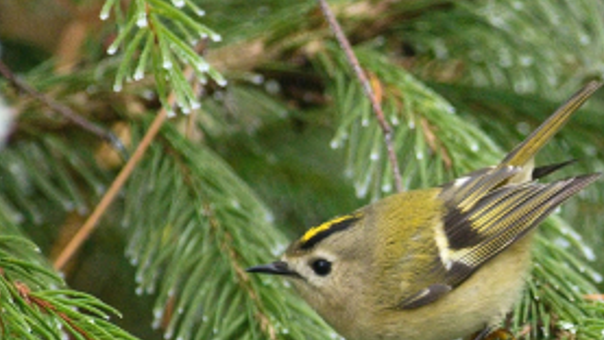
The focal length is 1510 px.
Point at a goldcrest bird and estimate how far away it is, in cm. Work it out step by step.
Position in the image: (432, 253)
Endpoints: (319, 314), (598, 175)
Size in pixels = √((598 − 319)² + (314 − 175)²) = 312 px
Physical size ≈ 7.3 cm
Depth = focal length × physical size / size in pixels = 1510 × 7.3 / 312 = 35.3 cm
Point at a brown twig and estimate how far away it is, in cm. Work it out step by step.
Position in the image: (110, 195)
Endpoints: (57, 269), (166, 112)
Size in pixels = √((166 − 57)² + (269 − 112)²) = 191 px
Physical size ≈ 4.2 cm
Depth = focal length × physical size / size in pixels = 1510 × 4.2 / 191 = 33.2 cm
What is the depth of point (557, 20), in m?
0.347
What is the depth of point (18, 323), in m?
0.249
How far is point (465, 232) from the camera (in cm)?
35.4
